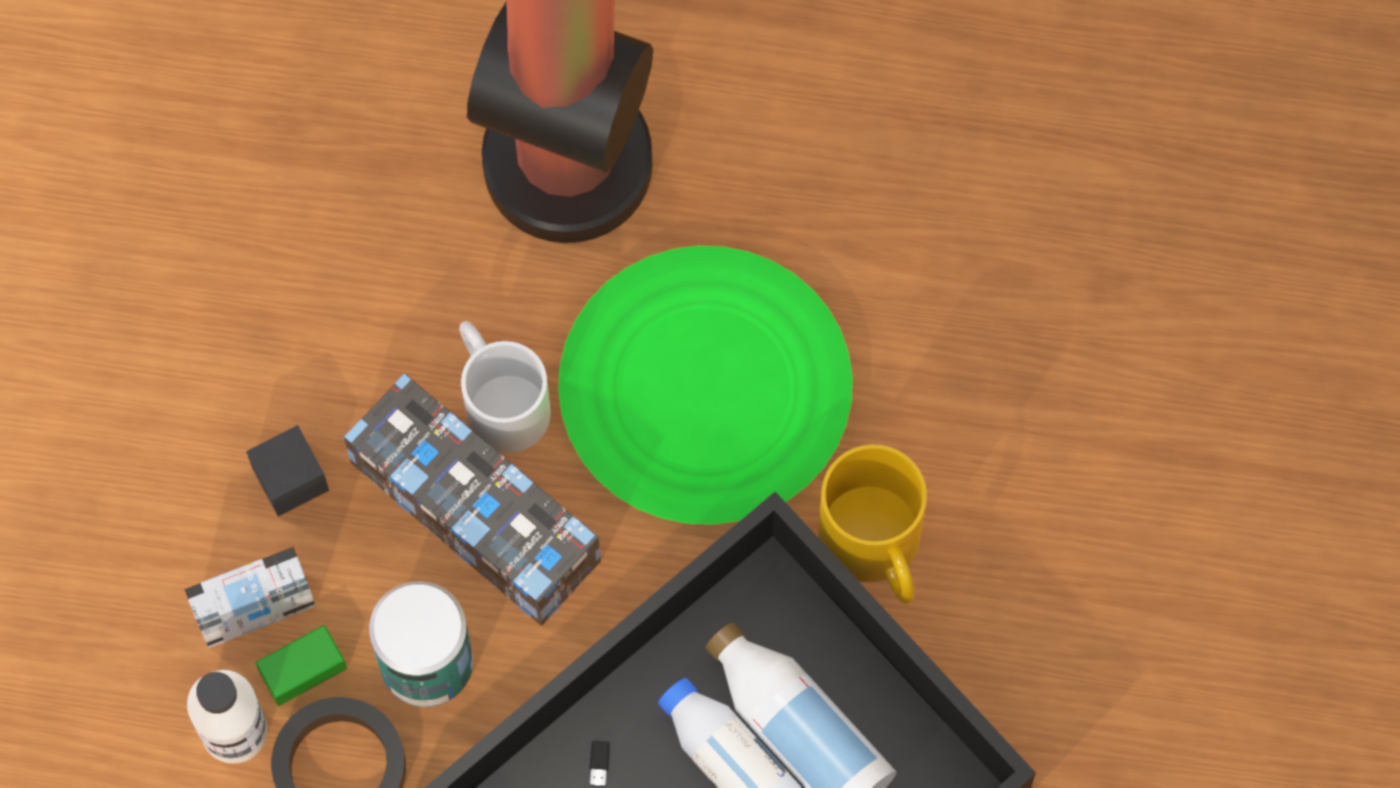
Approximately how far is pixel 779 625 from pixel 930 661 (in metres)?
0.144

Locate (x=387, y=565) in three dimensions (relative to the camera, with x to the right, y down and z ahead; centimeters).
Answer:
(-24.9, 13.7, 326.0)

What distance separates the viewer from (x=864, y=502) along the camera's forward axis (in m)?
3.271

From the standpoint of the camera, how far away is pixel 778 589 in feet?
10.660

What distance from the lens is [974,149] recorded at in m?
3.370

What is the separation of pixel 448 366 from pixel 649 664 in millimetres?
298

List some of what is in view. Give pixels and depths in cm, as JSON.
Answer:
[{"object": "USB stick", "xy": [599, 762], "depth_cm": 319.6}, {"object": "mug", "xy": [504, 392], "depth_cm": 330.1}]

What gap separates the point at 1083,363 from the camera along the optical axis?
10.864 ft

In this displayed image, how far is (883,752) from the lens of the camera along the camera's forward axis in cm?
320.7

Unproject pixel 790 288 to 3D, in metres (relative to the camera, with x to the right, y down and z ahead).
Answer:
(0.073, -0.085, 3.317)

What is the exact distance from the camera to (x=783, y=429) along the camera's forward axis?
3.289 metres

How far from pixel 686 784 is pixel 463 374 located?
367mm

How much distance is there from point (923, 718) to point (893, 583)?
0.108 meters

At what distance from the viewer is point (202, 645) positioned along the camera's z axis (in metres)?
3.240

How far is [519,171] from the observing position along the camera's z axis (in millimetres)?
3328
